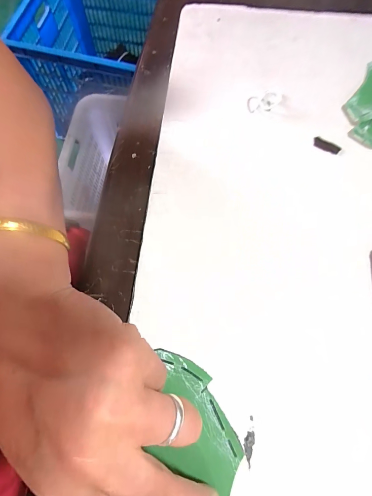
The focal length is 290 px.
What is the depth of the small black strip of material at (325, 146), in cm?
25.9
